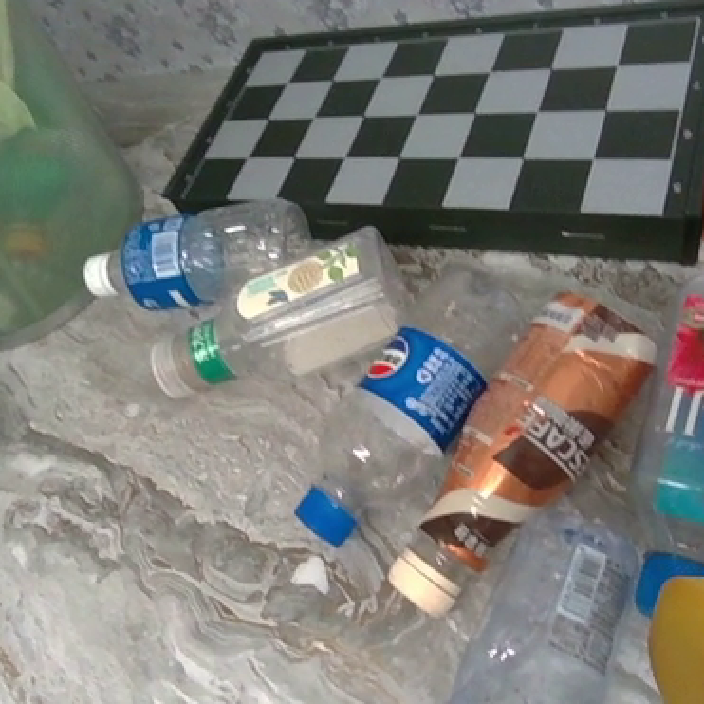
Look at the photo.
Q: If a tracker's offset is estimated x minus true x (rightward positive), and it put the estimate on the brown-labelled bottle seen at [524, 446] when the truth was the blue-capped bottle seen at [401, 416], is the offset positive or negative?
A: positive
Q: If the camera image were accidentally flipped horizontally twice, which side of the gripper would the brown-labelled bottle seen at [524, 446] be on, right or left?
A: right
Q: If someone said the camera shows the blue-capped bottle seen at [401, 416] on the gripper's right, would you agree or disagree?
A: agree
